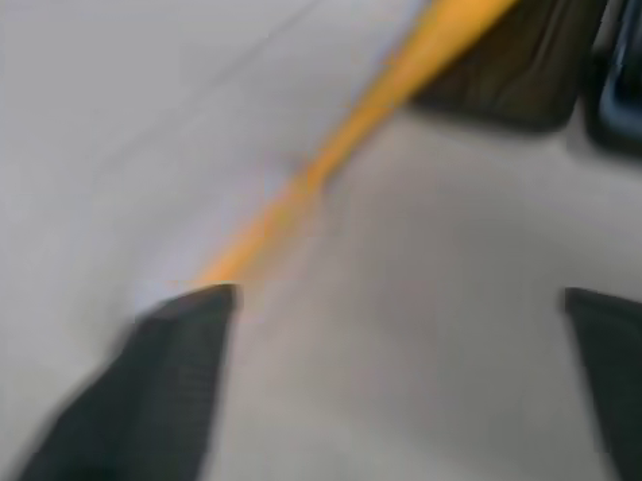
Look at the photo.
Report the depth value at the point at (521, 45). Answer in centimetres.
24.3cm
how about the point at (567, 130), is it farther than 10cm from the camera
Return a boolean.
true
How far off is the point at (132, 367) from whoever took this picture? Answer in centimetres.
6.9cm
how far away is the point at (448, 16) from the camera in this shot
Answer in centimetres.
23.7cm
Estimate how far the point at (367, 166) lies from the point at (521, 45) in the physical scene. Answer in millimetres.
92mm
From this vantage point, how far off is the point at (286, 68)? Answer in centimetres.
28.7cm
